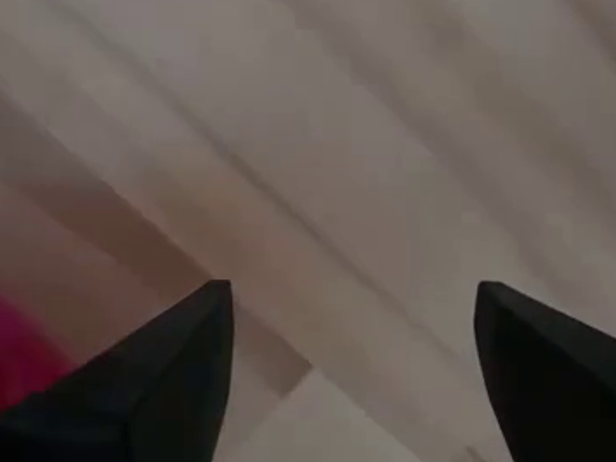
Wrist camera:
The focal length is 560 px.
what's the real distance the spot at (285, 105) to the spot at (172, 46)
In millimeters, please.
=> 32 millimeters
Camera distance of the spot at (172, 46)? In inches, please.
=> 5.4 inches
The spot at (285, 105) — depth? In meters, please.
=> 0.141 meters
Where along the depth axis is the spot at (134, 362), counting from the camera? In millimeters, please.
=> 71 millimeters
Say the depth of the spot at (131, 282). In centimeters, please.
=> 14.7 centimeters
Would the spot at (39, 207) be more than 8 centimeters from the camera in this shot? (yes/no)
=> Yes
